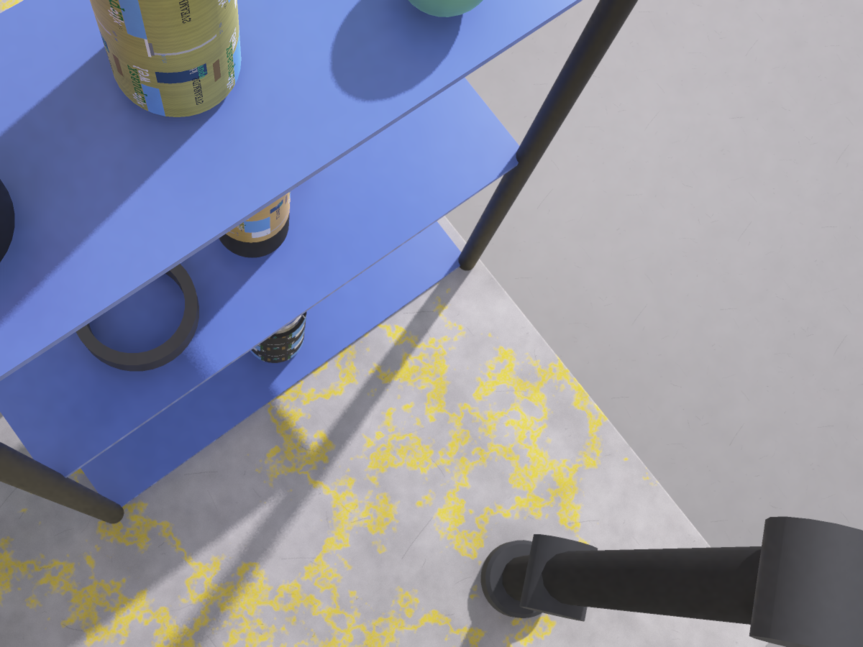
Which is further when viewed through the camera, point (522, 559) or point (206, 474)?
point (206, 474)

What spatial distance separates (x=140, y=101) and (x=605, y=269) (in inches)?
56.21

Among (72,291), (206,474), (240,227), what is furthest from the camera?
(206,474)

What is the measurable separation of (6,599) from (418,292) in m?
0.53

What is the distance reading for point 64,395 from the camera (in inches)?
31.89

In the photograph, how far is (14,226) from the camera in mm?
531

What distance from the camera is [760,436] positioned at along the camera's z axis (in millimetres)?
1859

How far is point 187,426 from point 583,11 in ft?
4.16

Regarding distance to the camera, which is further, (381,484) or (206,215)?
(381,484)

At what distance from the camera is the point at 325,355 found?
1.15m

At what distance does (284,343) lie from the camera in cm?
105.3

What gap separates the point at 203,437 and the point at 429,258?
0.32 metres

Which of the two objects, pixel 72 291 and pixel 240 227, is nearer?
pixel 72 291

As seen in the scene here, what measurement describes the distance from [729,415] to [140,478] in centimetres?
112.7

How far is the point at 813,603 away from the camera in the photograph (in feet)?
1.81

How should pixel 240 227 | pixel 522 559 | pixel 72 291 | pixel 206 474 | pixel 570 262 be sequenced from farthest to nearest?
pixel 570 262, pixel 206 474, pixel 522 559, pixel 240 227, pixel 72 291

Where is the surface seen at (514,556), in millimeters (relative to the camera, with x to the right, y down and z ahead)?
(87, 243, 1101)

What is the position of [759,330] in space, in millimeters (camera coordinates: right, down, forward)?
(591, 12, 1907)

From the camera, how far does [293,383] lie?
3.743ft

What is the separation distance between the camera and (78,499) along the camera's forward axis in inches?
33.39

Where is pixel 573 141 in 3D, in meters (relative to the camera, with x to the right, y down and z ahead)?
(0.262, -0.336, 1.946)

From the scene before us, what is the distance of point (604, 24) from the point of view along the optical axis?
2.237ft

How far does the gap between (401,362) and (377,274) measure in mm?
103
